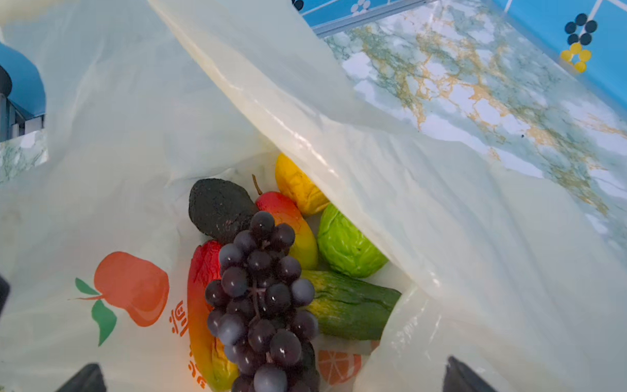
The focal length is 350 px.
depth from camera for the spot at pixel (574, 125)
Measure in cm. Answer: 43.6
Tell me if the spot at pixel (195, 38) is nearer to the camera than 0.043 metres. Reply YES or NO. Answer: NO
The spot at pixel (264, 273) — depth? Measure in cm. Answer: 24.0
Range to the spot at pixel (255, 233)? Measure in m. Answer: 0.254
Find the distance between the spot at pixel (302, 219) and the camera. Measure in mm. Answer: 327
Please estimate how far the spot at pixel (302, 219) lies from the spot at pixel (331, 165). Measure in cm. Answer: 22.0
